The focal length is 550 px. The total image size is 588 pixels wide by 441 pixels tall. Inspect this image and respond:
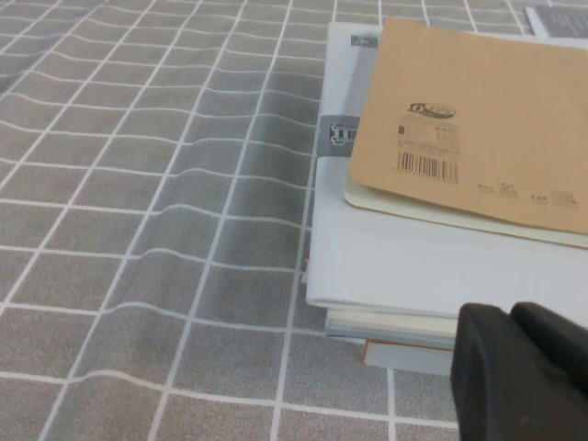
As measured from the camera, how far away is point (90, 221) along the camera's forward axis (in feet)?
1.096

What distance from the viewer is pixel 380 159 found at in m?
0.269

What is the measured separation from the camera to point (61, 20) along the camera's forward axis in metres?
0.572

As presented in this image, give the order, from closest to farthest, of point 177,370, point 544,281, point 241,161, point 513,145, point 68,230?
point 544,281 < point 177,370 < point 513,145 < point 68,230 < point 241,161

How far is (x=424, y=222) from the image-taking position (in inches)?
9.97

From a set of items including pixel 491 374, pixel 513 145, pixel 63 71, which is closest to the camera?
pixel 491 374

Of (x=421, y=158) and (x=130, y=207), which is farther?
(x=130, y=207)

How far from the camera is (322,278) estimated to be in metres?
0.227

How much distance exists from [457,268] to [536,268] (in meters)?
0.033

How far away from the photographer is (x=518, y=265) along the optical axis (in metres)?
0.236

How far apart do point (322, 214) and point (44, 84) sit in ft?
1.052

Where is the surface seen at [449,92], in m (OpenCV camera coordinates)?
(0.095, -0.080, 0.330)

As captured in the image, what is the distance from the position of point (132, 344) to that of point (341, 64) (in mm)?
231

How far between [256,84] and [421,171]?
0.244m

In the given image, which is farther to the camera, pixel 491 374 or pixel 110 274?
pixel 110 274

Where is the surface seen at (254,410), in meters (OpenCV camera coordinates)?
(-0.014, 0.078, 0.240)

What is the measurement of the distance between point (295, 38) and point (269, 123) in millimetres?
168

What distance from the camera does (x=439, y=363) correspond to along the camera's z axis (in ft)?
0.811

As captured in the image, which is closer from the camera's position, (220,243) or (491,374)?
(491,374)

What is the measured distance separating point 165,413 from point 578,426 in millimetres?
201

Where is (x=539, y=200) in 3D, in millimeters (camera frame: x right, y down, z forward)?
(115, -13, 256)

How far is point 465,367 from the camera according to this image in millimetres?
109

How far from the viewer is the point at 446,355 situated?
24.1cm
